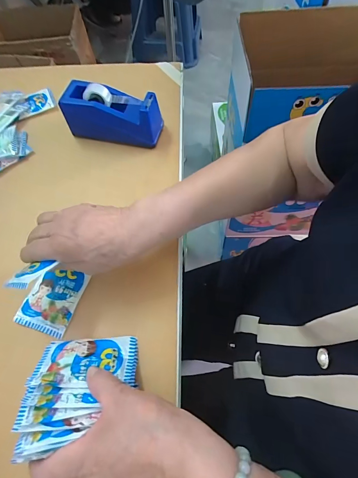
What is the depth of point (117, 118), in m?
0.44
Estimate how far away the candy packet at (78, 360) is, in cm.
30.8
